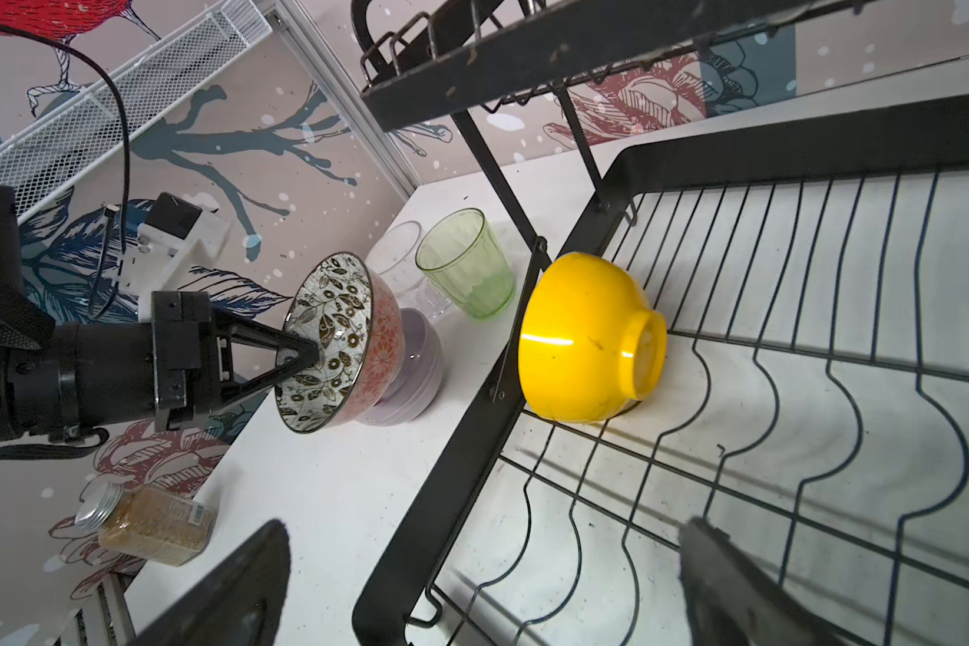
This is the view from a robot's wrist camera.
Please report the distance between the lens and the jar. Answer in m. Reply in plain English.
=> Around 0.419 m.
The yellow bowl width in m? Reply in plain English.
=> About 0.092 m.
